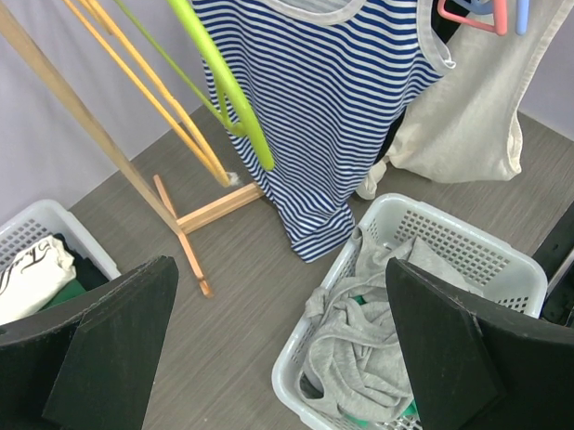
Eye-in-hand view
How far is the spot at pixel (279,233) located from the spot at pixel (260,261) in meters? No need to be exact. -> 0.06
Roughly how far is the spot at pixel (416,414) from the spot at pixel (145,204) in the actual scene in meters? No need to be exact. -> 0.60
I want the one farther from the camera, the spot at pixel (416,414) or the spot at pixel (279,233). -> spot at pixel (279,233)
